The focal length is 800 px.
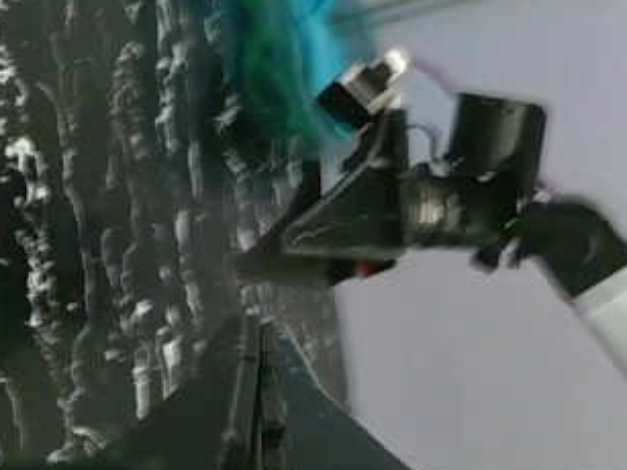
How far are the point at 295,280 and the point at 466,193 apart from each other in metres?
0.143

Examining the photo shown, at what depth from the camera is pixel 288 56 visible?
32.49 inches

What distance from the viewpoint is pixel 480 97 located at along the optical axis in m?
0.579

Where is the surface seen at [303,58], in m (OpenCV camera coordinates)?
(-0.012, -0.186, 0.837)

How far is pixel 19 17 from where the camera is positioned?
50.0 cm

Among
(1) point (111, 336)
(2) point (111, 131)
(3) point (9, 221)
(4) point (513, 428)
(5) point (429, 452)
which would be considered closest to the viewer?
(5) point (429, 452)

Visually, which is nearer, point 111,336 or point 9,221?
point 9,221

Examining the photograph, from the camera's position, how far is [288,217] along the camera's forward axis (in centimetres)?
60.6

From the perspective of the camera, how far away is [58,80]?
0.528 m

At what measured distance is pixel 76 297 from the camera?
503mm

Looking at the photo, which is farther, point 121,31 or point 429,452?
point 121,31

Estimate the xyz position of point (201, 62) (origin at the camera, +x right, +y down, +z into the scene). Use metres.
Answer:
(-0.106, -0.162, 0.743)

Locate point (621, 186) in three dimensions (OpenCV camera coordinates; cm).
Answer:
(36.7, -5.7, 96.7)

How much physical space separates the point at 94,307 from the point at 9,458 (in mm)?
124

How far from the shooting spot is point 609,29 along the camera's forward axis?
99.2cm

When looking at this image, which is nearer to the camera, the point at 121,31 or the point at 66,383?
the point at 66,383

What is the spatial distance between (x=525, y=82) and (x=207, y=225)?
0.519 meters

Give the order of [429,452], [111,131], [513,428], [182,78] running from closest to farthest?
[429,452], [111,131], [182,78], [513,428]

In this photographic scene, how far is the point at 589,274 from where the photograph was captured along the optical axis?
56.5 centimetres

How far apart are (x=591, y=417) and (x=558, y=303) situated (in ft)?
0.458

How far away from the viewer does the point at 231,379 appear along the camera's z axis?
112 mm

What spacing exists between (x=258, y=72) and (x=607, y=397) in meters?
0.558

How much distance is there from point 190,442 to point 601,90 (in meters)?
0.993
